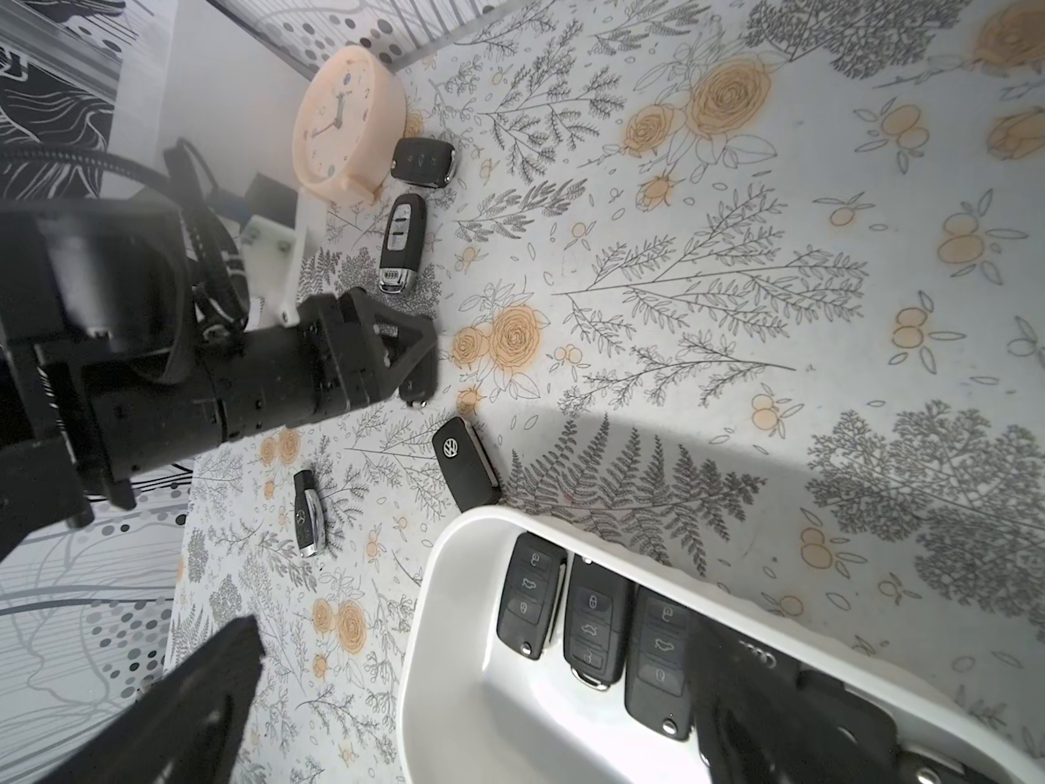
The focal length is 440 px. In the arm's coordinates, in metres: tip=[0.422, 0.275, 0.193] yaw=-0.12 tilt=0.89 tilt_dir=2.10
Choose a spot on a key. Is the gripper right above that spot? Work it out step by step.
Key: at (536, 564)
Spot straight below the gripper: (632, 573)
Gap right in the image ≈ -0.070 m
Gap up in the image ≈ -0.008 m (as if seen from straight overhead; perspective puts the point's pixel above the landing spot)
Image right, in the arm's axes = (cos(yaw), sin(yaw)) = (cos(-0.12), sin(-0.12)) = (0.993, -0.120)
Image up, in the arm's axes = (-sin(yaw), cos(yaw)) = (0.120, 0.993)
Move = gap right * image right + gap up * image up = -0.070 * (0.993, -0.120) + (-0.008) * (0.120, 0.993) = (-0.070, 0.000) m
New position = tip + move = (0.422, 0.275) + (-0.070, 0.000) = (0.352, 0.275) m
Length of the move = sqrt((-0.070)^2 + 0.000^2) = 0.070 m
Lined up (within 0.02 m)? 0.070 >= 0.02, so no
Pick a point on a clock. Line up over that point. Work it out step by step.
Clock: at (353, 112)
Spot straight below the gripper: (632, 573)
Gap right in the image ≈ -0.233 m
Gap up in the image ≈ 0.347 m
Image right, in the arm's axes = (cos(yaw), sin(yaw)) = (cos(-0.12), sin(-0.12)) = (0.993, -0.120)
Image up, in the arm's axes = (-sin(yaw), cos(yaw)) = (0.120, 0.993)
Move = gap right * image right + gap up * image up = -0.233 * (0.993, -0.120) + 0.347 * (0.120, 0.993) = (-0.190, 0.373) m
New position = tip + move = (0.422, 0.275) + (-0.190, 0.373) = (0.232, 0.648) m
Length of the move = sqrt((-0.190)^2 + 0.373^2) = 0.419 m
Lined up before the move (within 0.02 m)? 0.419 >= 0.02, so no
